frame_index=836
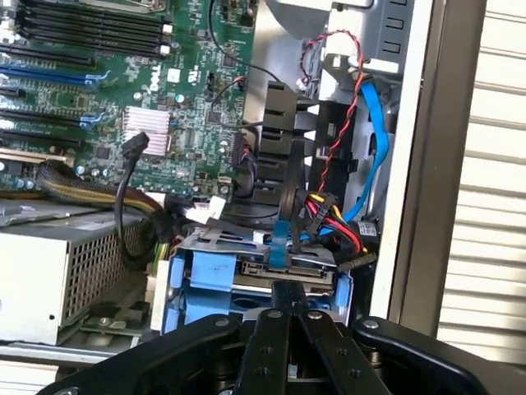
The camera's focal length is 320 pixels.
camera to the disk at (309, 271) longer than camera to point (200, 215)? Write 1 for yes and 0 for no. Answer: 0
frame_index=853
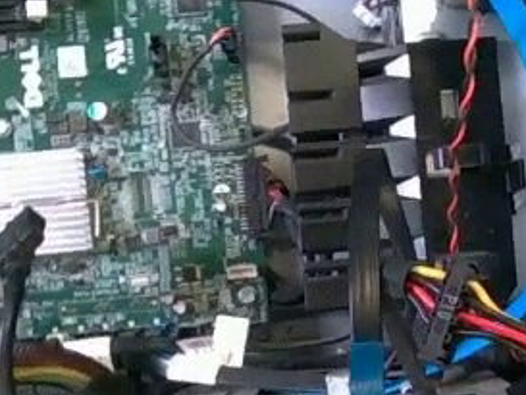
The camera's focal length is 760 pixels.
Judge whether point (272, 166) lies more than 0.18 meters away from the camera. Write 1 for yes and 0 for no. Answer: 1
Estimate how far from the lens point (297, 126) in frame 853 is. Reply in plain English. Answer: Relative to the camera, point (297, 126) in frame 853 sits at a depth of 0.270 meters.
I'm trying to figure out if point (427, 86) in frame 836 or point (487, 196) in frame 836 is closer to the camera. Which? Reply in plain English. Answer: Checking point (427, 86) in frame 836 against point (487, 196) in frame 836, the one with less depth is point (427, 86) in frame 836.
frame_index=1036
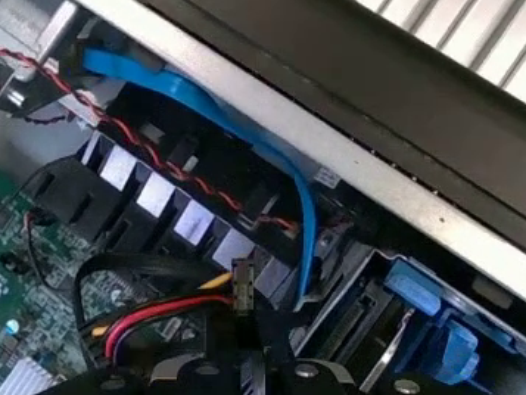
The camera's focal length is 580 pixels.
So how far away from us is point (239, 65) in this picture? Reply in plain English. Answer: Relative to the camera, point (239, 65) sits at a depth of 0.174 meters.
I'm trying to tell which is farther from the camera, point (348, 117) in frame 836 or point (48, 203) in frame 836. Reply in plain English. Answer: Comparing point (48, 203) in frame 836 and point (348, 117) in frame 836, the more distant object is point (48, 203) in frame 836.
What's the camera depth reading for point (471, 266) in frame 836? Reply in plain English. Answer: The distance between the lens and point (471, 266) in frame 836 is 0.387 meters.
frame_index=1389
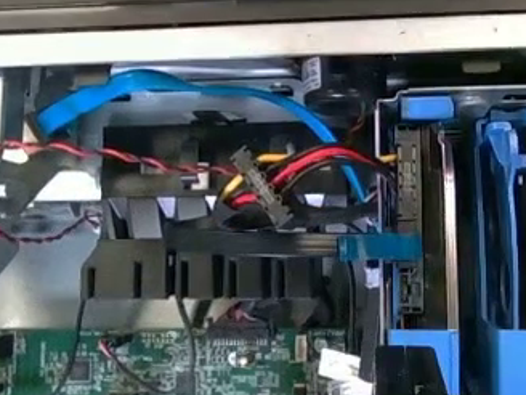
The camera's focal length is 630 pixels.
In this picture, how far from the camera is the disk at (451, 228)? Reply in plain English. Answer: The disk at (451, 228) lies at roughly 0.197 meters from the camera.
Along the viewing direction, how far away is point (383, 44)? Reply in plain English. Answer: Point (383, 44) sits 0.188 meters from the camera.
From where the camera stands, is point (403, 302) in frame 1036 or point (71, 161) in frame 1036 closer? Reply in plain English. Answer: Depth-wise, of point (403, 302) in frame 1036 and point (71, 161) in frame 1036, the nearer is point (403, 302) in frame 1036.
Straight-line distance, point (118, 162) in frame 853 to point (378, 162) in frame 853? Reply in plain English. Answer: The vector from point (118, 162) in frame 853 to point (378, 162) in frame 853 has a length of 0.178 meters.
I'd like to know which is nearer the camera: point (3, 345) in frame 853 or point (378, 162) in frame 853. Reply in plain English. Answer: Of point (3, 345) in frame 853 and point (378, 162) in frame 853, the shallower in depth is point (378, 162) in frame 853.
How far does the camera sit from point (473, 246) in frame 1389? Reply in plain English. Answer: Point (473, 246) in frame 1389 appears at a camera distance of 0.230 meters.
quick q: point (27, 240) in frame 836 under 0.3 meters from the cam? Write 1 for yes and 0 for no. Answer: 1
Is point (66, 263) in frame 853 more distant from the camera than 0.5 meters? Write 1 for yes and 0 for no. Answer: 0
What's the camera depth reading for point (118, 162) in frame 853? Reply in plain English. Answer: The distance between the lens and point (118, 162) in frame 853 is 0.352 meters.
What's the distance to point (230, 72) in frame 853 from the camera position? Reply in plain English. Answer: Point (230, 72) in frame 853 sits 0.352 meters from the camera.
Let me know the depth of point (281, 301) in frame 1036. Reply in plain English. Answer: The camera depth at point (281, 301) in frame 1036 is 0.242 meters.
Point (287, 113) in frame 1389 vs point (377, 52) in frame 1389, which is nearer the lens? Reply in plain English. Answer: Out of point (287, 113) in frame 1389 and point (377, 52) in frame 1389, closest to the camera is point (377, 52) in frame 1389.
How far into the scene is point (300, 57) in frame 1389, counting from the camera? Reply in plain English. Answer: The range from the camera to point (300, 57) in frame 1389 is 0.195 meters.
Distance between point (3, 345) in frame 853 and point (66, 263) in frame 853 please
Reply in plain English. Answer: Taking depth into account, point (3, 345) in frame 853 and point (66, 263) in frame 853 are 0.091 meters apart.
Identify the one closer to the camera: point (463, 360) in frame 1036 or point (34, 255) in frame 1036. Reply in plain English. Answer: Of point (463, 360) in frame 1036 and point (34, 255) in frame 1036, the one in front from the camera's view is point (463, 360) in frame 1036.
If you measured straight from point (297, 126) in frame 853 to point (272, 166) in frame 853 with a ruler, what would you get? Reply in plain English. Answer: The distance of point (297, 126) in frame 853 from point (272, 166) in frame 853 is about 0.078 meters.
